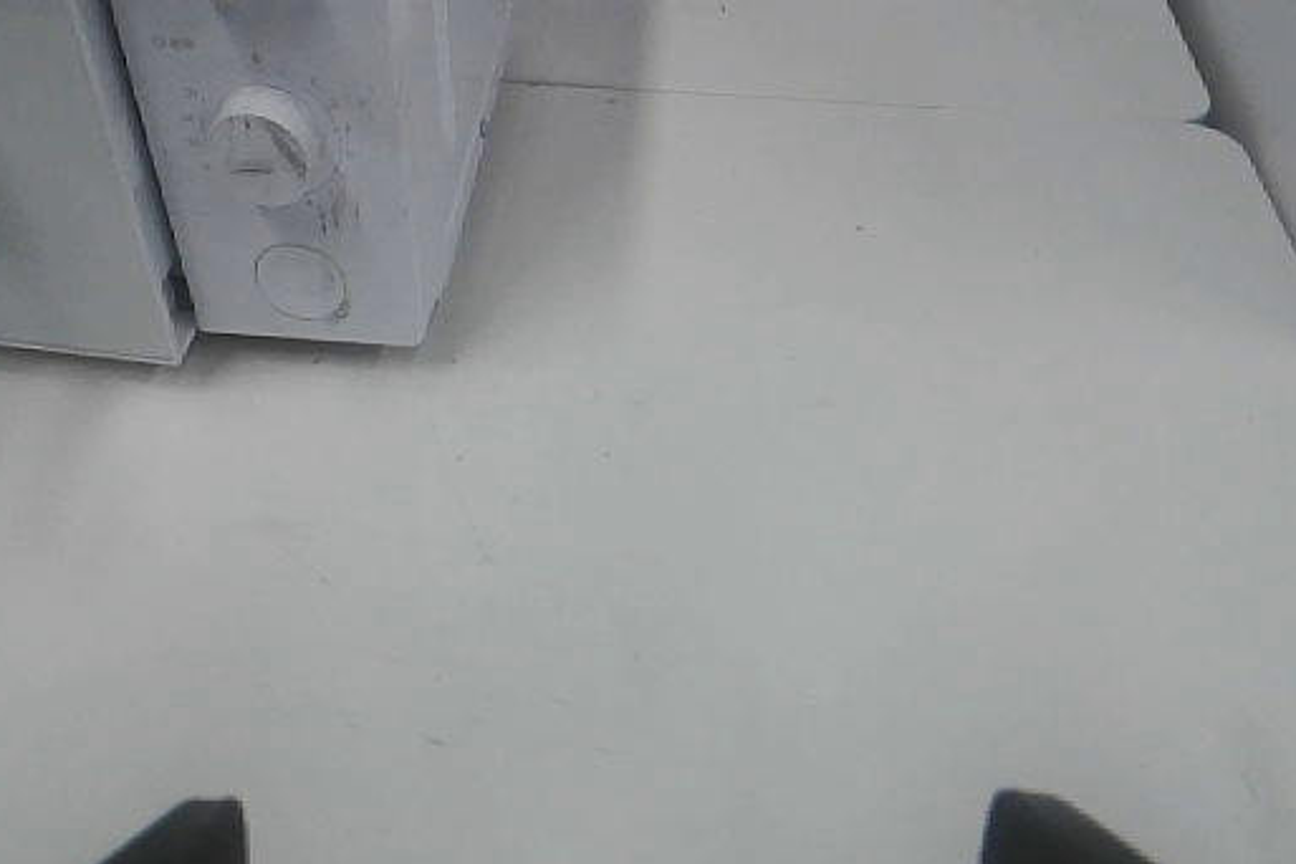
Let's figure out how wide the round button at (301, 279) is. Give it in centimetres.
around 3.4 centimetres
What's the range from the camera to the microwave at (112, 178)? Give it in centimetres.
around 47.0 centimetres
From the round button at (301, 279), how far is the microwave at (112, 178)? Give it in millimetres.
around 75 millimetres
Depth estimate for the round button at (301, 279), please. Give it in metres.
around 0.497 metres
